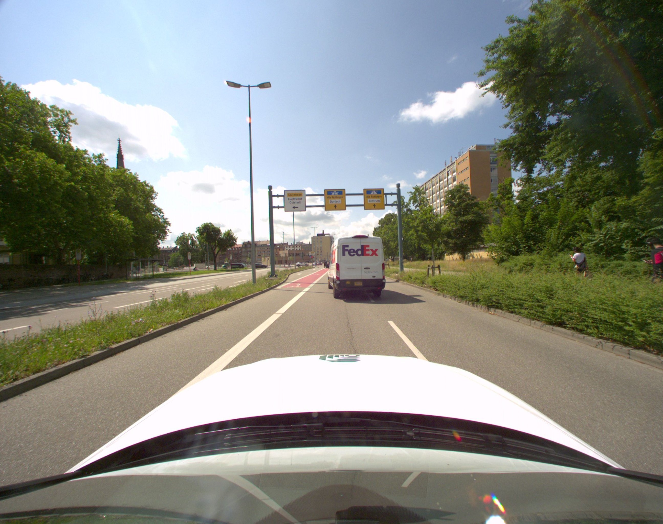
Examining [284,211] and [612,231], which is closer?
[612,231]

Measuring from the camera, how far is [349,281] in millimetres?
9373

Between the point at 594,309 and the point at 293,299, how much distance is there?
27.9 feet

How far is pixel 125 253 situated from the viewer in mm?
46195

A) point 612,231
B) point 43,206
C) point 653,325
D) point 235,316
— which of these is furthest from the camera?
point 43,206

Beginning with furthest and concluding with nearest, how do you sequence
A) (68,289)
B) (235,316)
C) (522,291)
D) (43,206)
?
1. (68,289)
2. (43,206)
3. (235,316)
4. (522,291)

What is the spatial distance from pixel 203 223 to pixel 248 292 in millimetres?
51397

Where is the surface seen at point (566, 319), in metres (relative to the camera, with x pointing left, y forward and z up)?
(-4.49, 4.84, -1.14)

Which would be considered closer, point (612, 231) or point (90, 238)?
point (612, 231)

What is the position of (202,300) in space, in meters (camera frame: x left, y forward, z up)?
(4.93, 9.18, -1.45)

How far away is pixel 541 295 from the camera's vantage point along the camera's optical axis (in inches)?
221

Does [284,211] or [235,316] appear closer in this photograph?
[235,316]

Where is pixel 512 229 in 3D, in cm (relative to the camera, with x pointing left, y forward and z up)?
(-1429, 2008, 252)

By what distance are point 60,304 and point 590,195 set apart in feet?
126

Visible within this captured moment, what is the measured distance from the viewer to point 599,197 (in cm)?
2160

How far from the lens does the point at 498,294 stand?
663 cm

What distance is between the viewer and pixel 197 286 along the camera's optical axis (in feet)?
65.1

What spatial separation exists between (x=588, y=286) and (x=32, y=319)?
16.3 metres

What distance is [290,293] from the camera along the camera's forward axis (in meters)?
12.3

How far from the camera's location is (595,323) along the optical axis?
442 cm

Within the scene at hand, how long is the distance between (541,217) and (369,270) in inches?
733

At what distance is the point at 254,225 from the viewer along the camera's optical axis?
596 inches

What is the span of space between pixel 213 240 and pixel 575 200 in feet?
197
